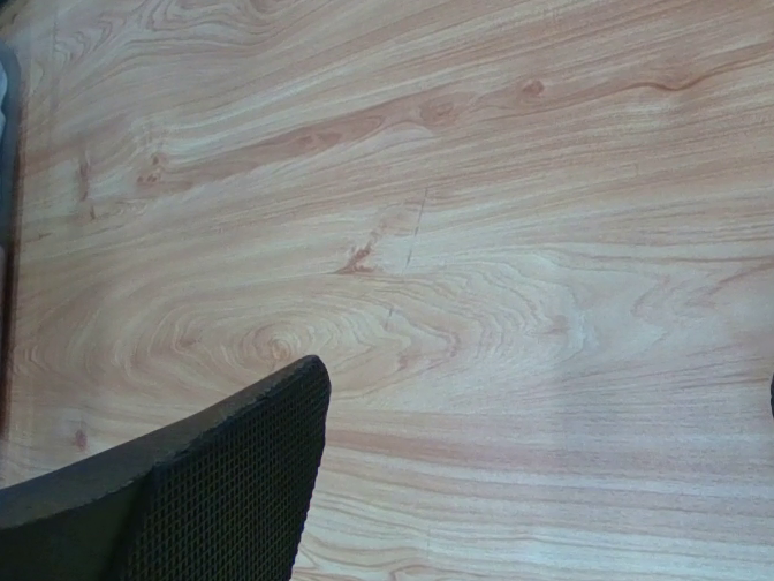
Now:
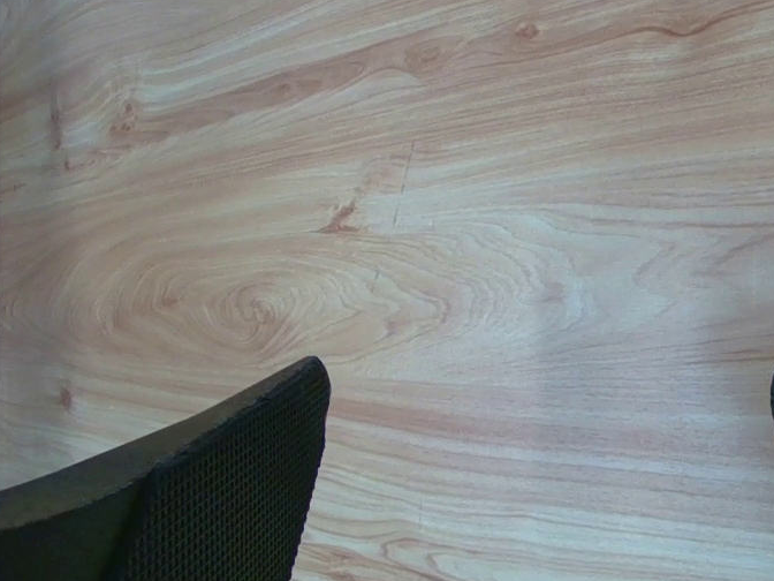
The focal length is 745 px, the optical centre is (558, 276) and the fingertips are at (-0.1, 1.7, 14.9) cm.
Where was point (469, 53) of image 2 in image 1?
[479, 107]
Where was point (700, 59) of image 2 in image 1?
[691, 111]
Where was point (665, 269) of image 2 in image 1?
[660, 300]
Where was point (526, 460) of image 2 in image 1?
[531, 484]
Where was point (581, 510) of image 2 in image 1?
[583, 530]
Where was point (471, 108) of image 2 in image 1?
[481, 157]
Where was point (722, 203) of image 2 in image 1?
[712, 239]
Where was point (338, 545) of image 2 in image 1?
[347, 575]
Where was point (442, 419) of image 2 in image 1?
[450, 448]
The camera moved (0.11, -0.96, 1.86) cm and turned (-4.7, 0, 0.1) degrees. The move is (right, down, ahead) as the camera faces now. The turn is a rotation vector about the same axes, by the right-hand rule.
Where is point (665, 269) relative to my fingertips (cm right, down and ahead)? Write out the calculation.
In image 1: (660, 300)
Lens distortion: small
Without the rotation = (660, 300) rotated by (4.7, 0, -0.1) degrees = (660, 239)
Shift in y = 239 - 269 = -30 px
Pixels from centre = 239 - 276 = -37 px
Depth = (focal length * move down - pixels from centre * move ahead) / shift = (745 * (-0.96) - (-37) * 1.86) / (-30) = (-715.2 - (-68.82)) / (-30) = -646.38 / (-30) = 21.5 cm
Right of the camera = (x - centre x) * depth / focal length = (665 - 558) * 21.5 / 745 = 3.1 cm
Down from the camera = (y - centre y) * depth / focal length = (269 - 276) * 21.5 / 745 = -0.2 cm
Offset = (right, down, depth) - fingertips = (3.1, -0.2, 21.5) - (-0.1, 1.7, 14.9) = (3.2, -1.9, 6.6) cm
Between the fingers? no
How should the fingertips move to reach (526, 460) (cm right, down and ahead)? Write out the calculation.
In image 1: (531, 484)
Lens distortion: small
Without the rotation = (531, 484) rotated by (4.7, 0, -0.1) degrees = (532, 420)
Shift in y = 420 - 460 = -40 px
Pixels from centre = 420 - 276 = 144 px
Depth = (focal length * move down - pixels from centre * move ahead) / shift = (745 * (-0.96) - 144 * 1.86) / (-40) = (-715.2 - 267.84) / (-40) = -983.04 / (-40) = 24.6 cm
Right of the camera = (x - centre x) * depth / focal length = (526 - 558) * 24.6 / 745 = -1.1 cm
Down from the camera = (y - centre y) * depth / focal length = (460 - 276) * 24.6 / 745 = 6.1 cm
Offset = (right, down, depth) - fingertips = (-1.1, 6.1, 24.6) - (-0.1, 1.7, 14.9) = (-1.0, 4.4, 9.7) cm
Between the fingers? no
